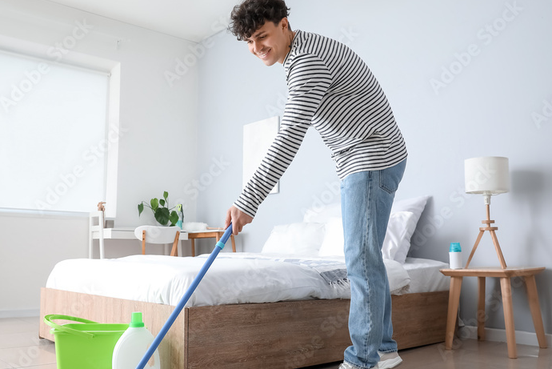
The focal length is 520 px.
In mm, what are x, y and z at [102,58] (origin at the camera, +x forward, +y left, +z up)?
(4837, 1632, 1175)

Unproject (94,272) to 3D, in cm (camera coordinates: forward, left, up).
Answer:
(238, 85, -41)

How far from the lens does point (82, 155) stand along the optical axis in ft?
15.9

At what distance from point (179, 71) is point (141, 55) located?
458 mm

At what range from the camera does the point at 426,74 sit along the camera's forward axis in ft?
11.2

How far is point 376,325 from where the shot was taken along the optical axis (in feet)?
5.92

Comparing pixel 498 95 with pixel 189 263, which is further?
pixel 498 95

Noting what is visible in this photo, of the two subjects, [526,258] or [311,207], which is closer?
[526,258]

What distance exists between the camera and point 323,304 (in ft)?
7.10

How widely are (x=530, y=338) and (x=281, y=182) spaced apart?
7.06 ft

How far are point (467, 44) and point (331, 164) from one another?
3.99ft

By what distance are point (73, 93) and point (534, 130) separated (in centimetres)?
392

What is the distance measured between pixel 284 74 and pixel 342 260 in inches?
90.6

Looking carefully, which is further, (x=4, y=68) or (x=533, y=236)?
(x=4, y=68)

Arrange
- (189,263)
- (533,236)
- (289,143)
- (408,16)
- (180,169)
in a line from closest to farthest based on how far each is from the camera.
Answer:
(289,143) < (189,263) < (533,236) < (408,16) < (180,169)

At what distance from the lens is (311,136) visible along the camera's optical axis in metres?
4.10

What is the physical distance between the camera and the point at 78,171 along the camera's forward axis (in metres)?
4.81

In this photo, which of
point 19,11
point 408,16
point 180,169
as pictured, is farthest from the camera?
point 180,169

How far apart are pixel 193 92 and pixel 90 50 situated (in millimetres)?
1154

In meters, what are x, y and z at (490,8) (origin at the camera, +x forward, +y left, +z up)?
(3.12, -1.25, 1.03)

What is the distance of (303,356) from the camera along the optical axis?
207 centimetres

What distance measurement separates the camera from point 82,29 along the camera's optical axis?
4.74 meters

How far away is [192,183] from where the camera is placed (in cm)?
538
